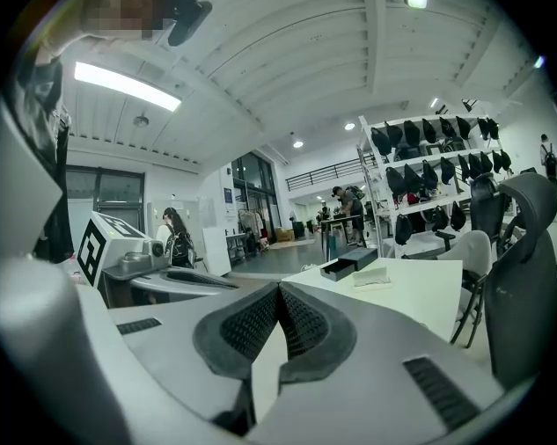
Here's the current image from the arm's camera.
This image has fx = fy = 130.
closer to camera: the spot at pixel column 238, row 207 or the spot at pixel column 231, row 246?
The spot at pixel column 231, row 246.
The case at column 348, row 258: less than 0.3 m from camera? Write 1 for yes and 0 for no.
0
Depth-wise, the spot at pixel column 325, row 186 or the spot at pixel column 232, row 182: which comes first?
The spot at pixel column 232, row 182.
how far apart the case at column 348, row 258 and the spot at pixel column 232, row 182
About 4.02 m.
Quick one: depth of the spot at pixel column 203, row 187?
About 3.03 m.
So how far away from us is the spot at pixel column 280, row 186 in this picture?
About 5.95 m.
